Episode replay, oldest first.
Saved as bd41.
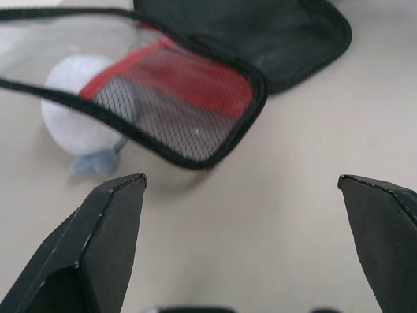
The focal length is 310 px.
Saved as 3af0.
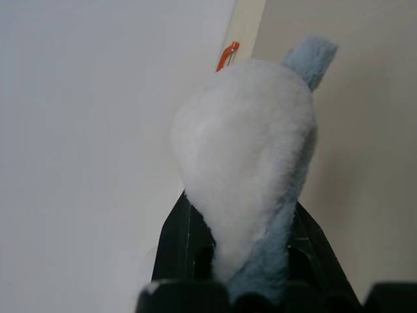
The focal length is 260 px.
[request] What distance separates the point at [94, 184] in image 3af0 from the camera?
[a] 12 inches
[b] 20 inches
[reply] b
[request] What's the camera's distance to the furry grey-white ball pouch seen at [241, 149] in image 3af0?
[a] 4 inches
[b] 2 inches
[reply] b
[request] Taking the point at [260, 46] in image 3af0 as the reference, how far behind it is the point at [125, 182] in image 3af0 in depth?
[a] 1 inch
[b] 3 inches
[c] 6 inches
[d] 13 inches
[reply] c
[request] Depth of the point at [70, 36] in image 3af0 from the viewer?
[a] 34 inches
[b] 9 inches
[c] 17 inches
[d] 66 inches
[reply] c
